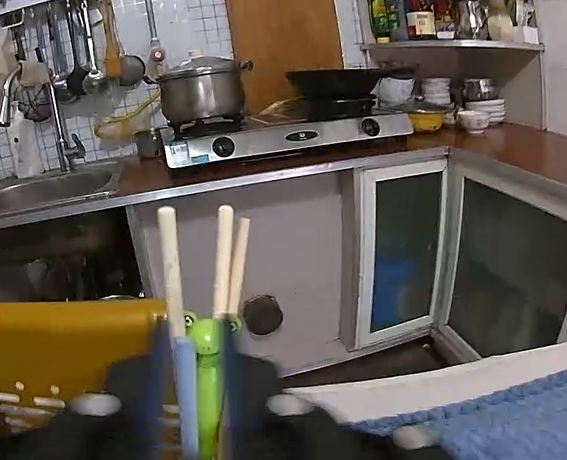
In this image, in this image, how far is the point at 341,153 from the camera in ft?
3.584

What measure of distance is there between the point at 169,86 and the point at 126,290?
2.313 feet

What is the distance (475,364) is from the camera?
0.348 metres

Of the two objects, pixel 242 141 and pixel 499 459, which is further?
pixel 242 141

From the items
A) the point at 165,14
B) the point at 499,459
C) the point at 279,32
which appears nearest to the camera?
the point at 499,459

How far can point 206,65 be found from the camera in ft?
3.465

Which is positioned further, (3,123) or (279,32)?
(279,32)

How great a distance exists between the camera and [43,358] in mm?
165

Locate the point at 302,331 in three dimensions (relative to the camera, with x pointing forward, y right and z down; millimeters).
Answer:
(1290, 68, 320)

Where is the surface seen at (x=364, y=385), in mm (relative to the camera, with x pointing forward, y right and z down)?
(341, 76, 135)

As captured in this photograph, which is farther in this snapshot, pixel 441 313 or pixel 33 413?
pixel 441 313

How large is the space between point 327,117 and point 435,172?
0.357 metres

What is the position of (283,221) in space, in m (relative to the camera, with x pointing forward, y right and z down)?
(1.117, -0.001, -0.022)

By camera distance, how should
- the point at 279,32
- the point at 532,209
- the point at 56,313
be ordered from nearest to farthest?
the point at 56,313, the point at 532,209, the point at 279,32

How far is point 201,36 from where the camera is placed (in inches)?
53.61

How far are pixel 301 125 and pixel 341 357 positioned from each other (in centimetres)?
76.5

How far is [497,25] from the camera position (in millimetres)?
1206

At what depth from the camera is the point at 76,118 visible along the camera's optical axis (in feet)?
4.183

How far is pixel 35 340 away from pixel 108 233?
0.943 meters

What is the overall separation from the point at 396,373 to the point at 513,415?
108.8cm

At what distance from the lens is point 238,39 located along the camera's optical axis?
1.383 metres

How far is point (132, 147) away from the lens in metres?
1.386

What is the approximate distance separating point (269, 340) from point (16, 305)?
1139 millimetres
